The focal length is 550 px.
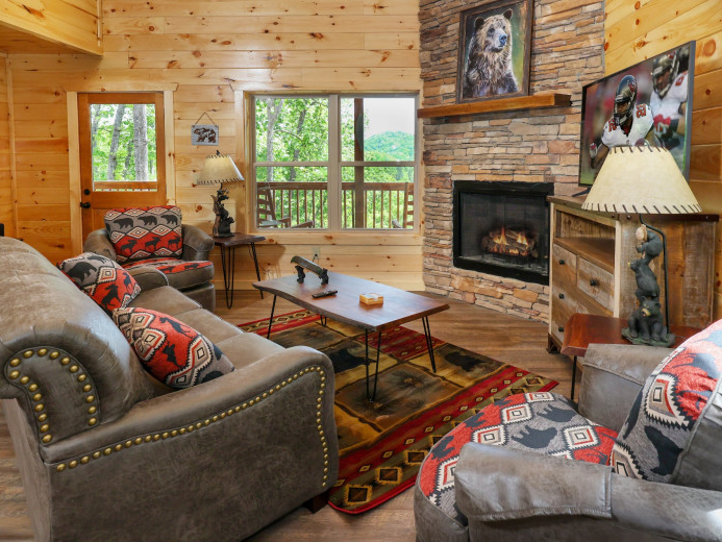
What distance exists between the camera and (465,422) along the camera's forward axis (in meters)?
1.76

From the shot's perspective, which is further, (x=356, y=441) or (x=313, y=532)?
(x=356, y=441)

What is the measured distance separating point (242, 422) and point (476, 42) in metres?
4.05

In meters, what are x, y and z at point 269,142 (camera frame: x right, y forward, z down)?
(-0.93, 5.63, -1.31)

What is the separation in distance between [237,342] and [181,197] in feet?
11.6

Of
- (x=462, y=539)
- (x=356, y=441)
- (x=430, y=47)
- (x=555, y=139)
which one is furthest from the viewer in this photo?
(x=430, y=47)

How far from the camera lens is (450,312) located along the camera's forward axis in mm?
4773

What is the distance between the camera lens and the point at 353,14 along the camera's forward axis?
521 cm

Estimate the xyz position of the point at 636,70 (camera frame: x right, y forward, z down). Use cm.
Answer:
(142, 283, -104)

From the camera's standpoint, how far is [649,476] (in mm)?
1070

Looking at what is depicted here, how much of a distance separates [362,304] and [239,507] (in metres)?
1.53

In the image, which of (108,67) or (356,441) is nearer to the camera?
(356,441)

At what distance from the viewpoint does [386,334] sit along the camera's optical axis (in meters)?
4.05

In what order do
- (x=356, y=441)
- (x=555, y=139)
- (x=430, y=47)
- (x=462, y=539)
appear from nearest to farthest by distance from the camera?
(x=462, y=539) → (x=356, y=441) → (x=555, y=139) → (x=430, y=47)

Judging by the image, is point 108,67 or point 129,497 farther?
point 108,67

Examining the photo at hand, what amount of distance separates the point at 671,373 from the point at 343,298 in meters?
2.24

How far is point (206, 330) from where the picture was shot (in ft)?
8.60

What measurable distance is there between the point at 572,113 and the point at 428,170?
1.54m

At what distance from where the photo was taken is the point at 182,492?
1567mm

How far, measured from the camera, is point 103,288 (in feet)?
8.39

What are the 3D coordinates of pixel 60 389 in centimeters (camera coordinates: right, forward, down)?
(-72, 134, 28)

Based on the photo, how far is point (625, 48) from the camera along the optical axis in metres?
3.49

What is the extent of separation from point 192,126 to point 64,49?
4.14 ft
